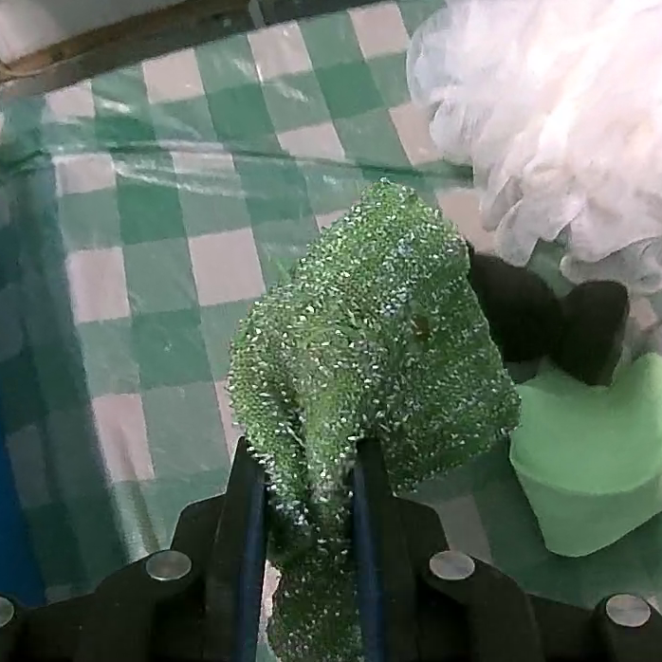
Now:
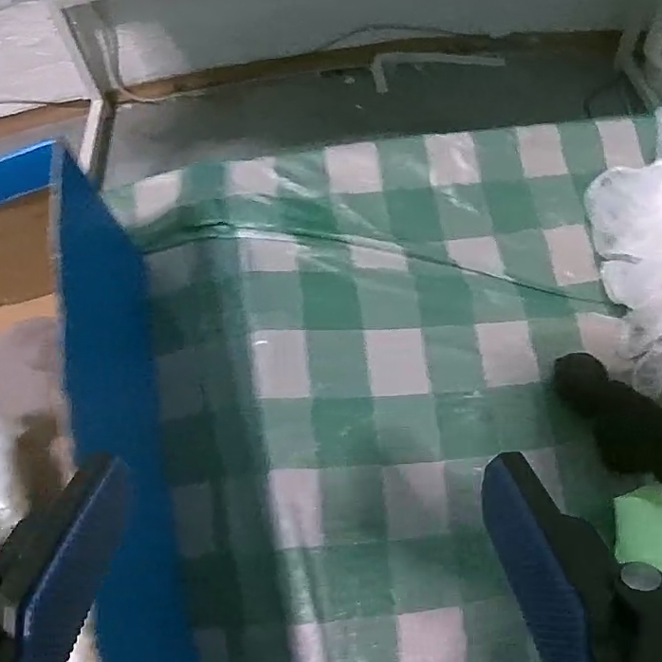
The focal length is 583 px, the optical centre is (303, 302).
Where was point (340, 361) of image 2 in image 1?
[162, 273]
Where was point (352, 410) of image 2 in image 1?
[176, 323]
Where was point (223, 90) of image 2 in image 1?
[101, 52]
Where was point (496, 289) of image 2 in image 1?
[337, 176]
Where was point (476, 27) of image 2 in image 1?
out of view
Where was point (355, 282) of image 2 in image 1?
[177, 189]
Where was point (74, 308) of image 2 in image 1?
out of view
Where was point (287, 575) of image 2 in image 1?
[119, 514]
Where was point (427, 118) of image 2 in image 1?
hidden
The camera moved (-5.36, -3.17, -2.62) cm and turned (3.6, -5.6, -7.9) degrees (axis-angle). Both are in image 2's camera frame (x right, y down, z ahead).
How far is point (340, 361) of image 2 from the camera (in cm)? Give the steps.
Same point in image 1: (162, 273)
Lens distortion: small
With the camera's turn undone = (162, 273) rotated by (-3.6, 5.6, 7.9) degrees = (224, 295)
Disparity in x = 224 - 340 = -116 px
Pixels from centre = 224 - 303 = -79 px
Depth = (focal length * move right - pixels from centre * move ahead) / disparity = (583 * (-5.36) - (-79) * (-2.62)) / (-116) = (-3124.88 - 206.98) / (-116) = -3331.86 / (-116) = 28.7 cm
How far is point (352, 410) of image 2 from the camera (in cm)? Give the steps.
Same point in image 1: (176, 323)
Lens distortion: small
With the camera's turn undone = (176, 323) rotated by (-3.6, 5.6, 7.9) degrees = (230, 346)
Disparity in x = 230 - 352 = -122 px
Pixels from centre = 230 - 303 = -73 px
Depth = (focal length * move right - pixels from centre * move ahead) / disparity = (583 * (-5.36) - (-73) * (-2.62)) / (-122) = (-3124.88 - 191.26) / (-122) = -3316.14 / (-122) = 27.2 cm
